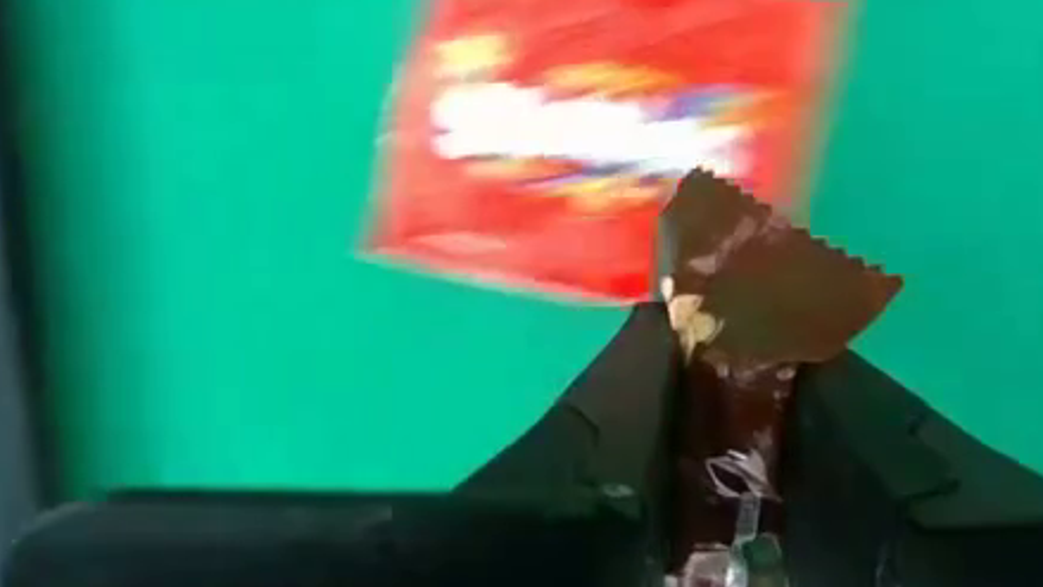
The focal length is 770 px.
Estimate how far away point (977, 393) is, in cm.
16.0
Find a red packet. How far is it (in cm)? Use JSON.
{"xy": [611, 67], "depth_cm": 16.1}
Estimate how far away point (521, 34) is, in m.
0.163
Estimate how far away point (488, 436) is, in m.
0.178
